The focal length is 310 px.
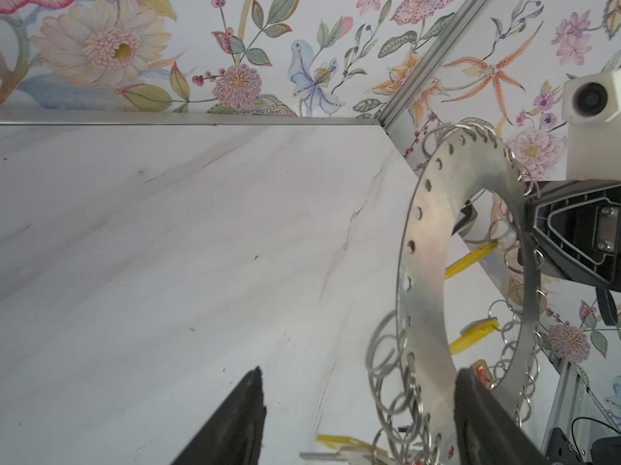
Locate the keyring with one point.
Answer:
[421, 237]

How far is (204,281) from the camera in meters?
0.402

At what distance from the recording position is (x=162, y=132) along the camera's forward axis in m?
0.488

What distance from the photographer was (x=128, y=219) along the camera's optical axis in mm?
402

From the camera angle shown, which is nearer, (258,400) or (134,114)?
(258,400)

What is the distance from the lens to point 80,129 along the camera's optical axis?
1.426 feet

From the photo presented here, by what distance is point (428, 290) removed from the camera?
0.109 metres

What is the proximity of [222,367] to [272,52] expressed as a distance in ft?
1.558

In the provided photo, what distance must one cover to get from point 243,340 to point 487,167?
0.326 m

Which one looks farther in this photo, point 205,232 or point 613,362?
point 613,362

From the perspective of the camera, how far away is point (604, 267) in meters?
0.180

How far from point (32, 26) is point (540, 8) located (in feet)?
2.757

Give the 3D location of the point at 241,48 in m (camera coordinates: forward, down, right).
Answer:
(0.522, -0.284, -0.110)

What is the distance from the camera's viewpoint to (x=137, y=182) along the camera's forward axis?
0.430 metres

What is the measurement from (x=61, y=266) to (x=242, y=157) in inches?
10.63

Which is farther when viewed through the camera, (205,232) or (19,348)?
(205,232)

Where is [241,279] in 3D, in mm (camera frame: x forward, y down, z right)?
(424, 55, -84)

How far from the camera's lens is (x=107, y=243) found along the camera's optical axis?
1.240 feet
